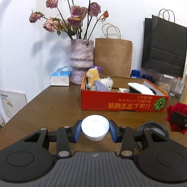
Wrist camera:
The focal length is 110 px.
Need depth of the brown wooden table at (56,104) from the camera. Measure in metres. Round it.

0.36 m

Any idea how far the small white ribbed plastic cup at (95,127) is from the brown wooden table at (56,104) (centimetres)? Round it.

27 cm

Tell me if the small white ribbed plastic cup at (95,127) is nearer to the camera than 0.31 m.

yep

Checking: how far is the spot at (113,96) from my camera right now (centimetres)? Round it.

32 cm

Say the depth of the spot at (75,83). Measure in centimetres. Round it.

57 cm

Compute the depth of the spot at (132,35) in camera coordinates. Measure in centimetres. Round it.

54 cm

